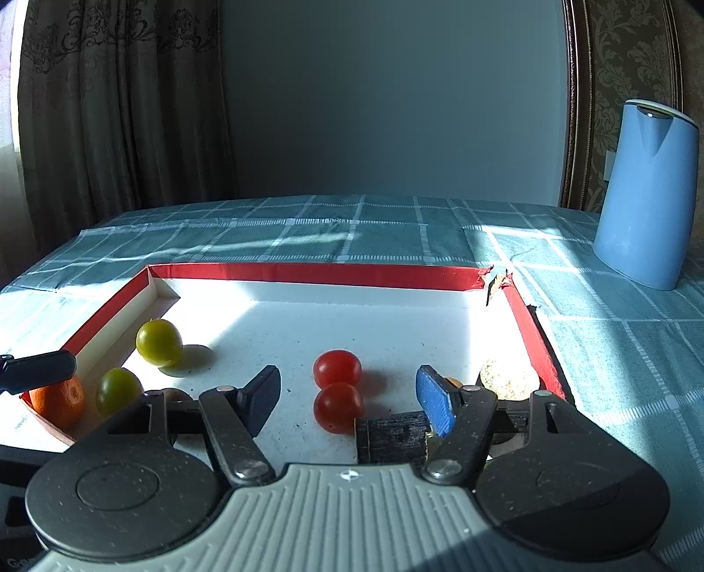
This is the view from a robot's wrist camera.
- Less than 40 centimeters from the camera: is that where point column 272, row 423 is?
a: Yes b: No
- a
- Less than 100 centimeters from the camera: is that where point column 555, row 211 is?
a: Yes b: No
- a
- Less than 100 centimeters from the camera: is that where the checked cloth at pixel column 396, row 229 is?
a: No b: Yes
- b
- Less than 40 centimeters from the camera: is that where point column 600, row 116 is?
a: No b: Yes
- a
